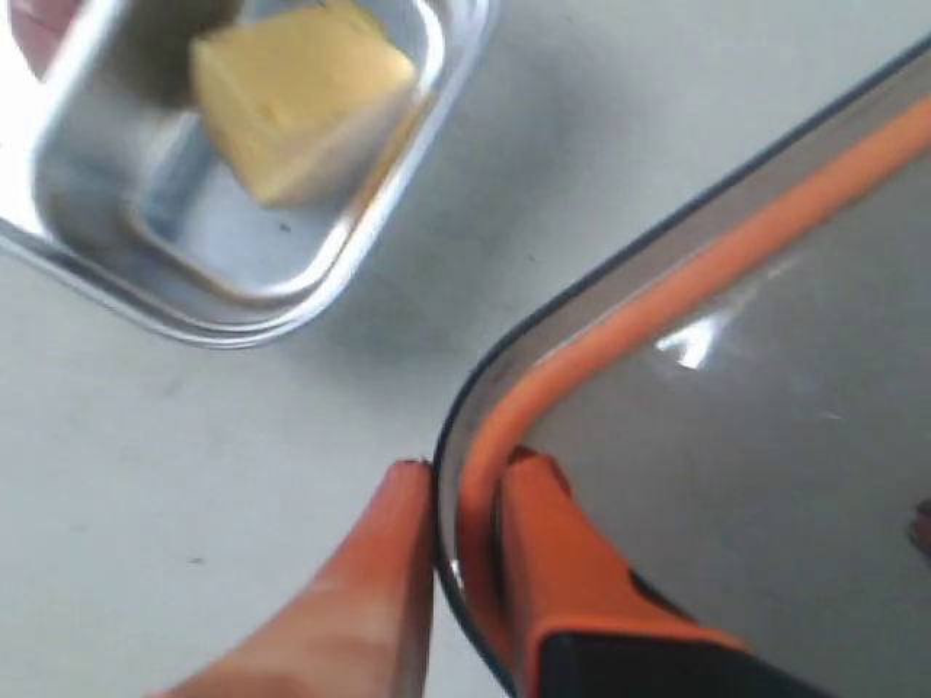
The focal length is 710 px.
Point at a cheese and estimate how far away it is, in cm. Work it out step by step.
Pixel: (301, 98)
Edges: (205, 130), (416, 75)
Size in the image = sqrt((416 - 205)**2 + (130 - 75)**2) = 218 px
Actual size ~ 6.8 cm
Distance from the camera = focal length * actual size / size in the image = 710 * 6.8 / 218 = 22.1 cm
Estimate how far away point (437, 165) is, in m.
0.252
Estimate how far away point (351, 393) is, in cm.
25.2
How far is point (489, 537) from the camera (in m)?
0.108
